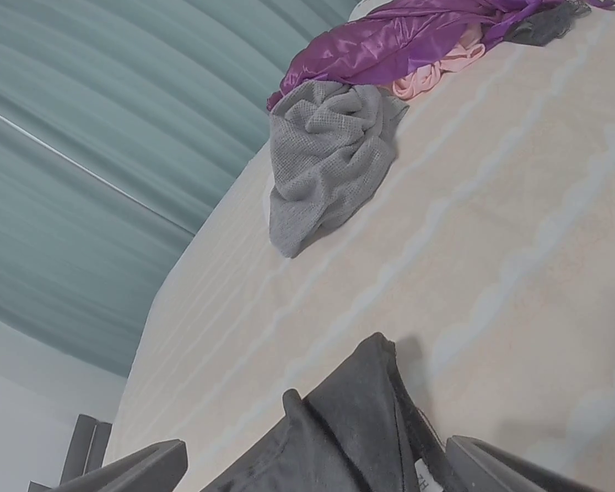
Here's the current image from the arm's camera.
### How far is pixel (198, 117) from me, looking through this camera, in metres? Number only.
1.34

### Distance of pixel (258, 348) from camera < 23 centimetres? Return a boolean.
false

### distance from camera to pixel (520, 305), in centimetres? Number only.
12

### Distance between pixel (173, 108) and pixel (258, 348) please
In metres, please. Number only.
1.41

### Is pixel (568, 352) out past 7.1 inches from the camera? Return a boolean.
false

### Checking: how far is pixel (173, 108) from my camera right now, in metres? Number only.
1.30

